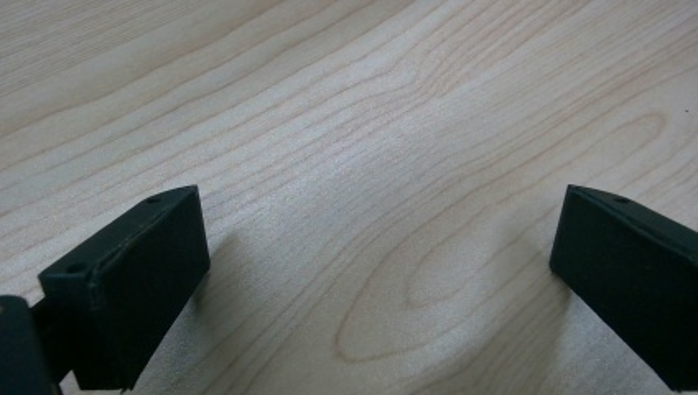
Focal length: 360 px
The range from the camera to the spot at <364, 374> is 66 millimetres.
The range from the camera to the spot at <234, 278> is 73 millimetres.
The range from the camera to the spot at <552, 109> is 91 millimetres.
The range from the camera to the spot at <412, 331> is 69 millimetres.
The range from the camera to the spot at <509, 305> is 71 millimetres.
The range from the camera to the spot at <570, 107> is 92 millimetres.
